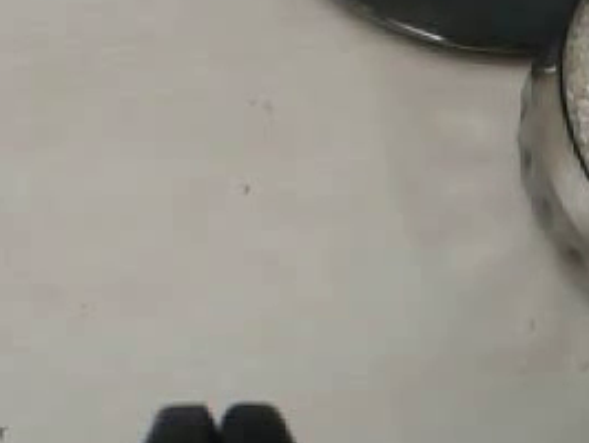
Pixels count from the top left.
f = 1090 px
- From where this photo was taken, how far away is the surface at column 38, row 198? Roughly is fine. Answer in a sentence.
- From where the picture was taken, the surface at column 38, row 198 is about 13 in away.
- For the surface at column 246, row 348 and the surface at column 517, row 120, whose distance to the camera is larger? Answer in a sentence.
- Looking at the surface at column 246, row 348 and the surface at column 517, row 120, the one further back is the surface at column 517, row 120.
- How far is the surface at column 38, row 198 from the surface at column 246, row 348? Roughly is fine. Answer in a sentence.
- Measured in 3D, the distance from the surface at column 38, row 198 to the surface at column 246, row 348 is 3 in.
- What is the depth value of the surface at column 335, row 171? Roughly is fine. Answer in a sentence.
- The surface at column 335, row 171 appears at a camera distance of 15 in.
